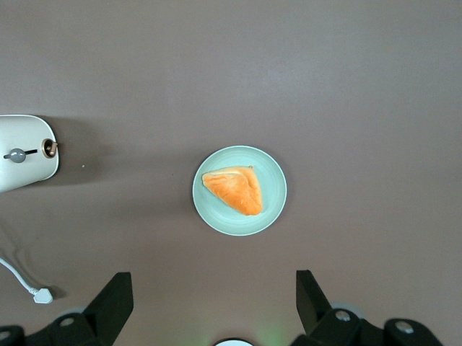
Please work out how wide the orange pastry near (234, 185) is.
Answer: 9.1 cm.
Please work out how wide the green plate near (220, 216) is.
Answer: 20.0 cm.
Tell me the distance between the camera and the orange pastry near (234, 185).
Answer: 56.8 cm.
